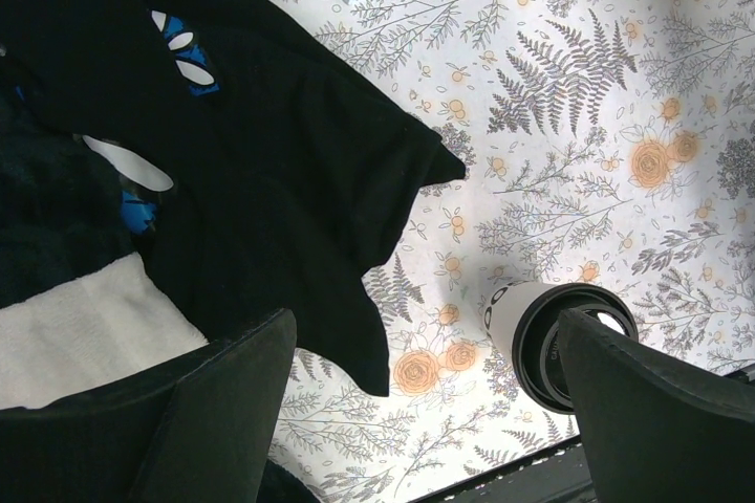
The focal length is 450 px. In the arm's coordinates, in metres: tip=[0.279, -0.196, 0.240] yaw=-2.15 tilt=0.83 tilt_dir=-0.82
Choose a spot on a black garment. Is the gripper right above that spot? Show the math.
Black garment: at (298, 159)
Going straight down, the gripper lands at: (367, 261)
Offset right in the image ≈ -0.048 m
Offset up in the image ≈ 0.074 m
Image right, in the arm's axes = (cos(yaw), sin(yaw)) = (cos(-2.15), sin(-2.15)) = (-0.547, -0.837)
Image up, in the arm's axes = (-sin(yaw), cos(yaw)) = (0.837, -0.547)
Move = offset right × image right + offset up × image up = -0.048 × (-0.547, -0.837) + 0.074 × (0.837, -0.547) = (0.088, 0.000) m
Goal = tip + move = (0.279, -0.196) + (0.088, 0.000) = (0.367, -0.196) m
Length of the move = √(0.088² + 0.000²) = 0.088 m
Lined up (within 0.02 m)? 0.088 ≥ 0.02, so no
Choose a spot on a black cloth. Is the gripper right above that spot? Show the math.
Black cloth: at (58, 233)
Going straight down, the gripper lands at: (367, 261)
Offset right in the image ≈ -0.171 m
Offset up in the image ≈ 0.024 m
Image right, in the arm's axes = (cos(yaw), sin(yaw)) = (cos(-2.15), sin(-2.15)) = (-0.547, -0.837)
Image up, in the arm's axes = (-sin(yaw), cos(yaw)) = (0.837, -0.547)
Move = offset right × image right + offset up × image up = -0.171 × (-0.547, -0.837) + 0.024 × (0.837, -0.547) = (0.114, 0.130) m
Goal = tip + move = (0.279, -0.196) + (0.114, 0.130) = (0.393, -0.066) m
Length of the move = √(0.114² + 0.130²) = 0.173 m
Lined up (within 0.02 m)? 0.173 ≥ 0.02, so no
